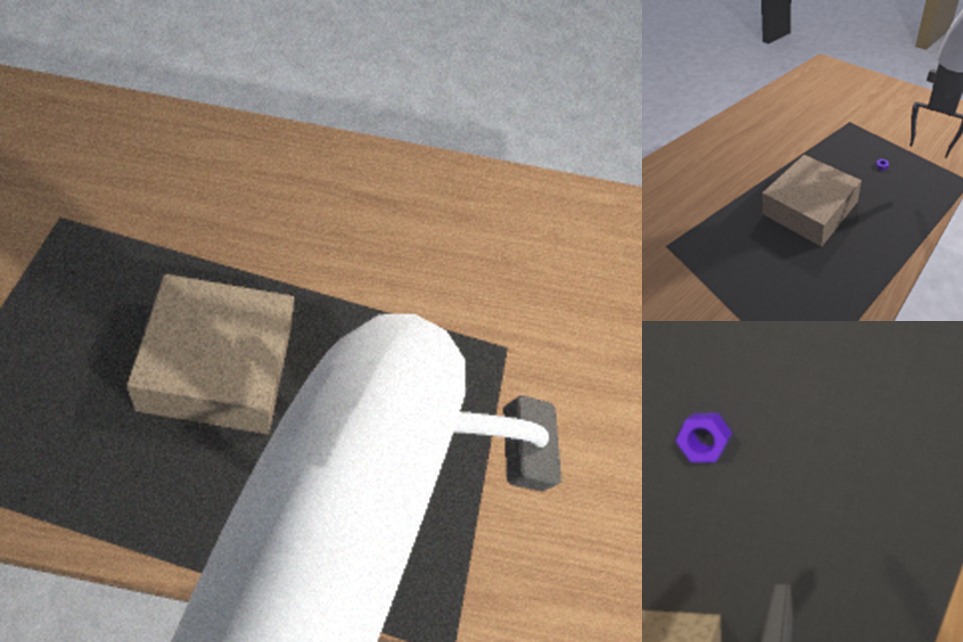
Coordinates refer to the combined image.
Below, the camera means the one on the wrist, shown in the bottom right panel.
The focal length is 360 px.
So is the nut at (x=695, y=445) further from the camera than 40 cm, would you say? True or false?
false
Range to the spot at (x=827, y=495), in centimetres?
About 23.6 cm from the camera.
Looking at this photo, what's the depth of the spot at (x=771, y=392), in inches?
I'd say 8.2 in.
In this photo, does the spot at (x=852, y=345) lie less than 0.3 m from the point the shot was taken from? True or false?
true
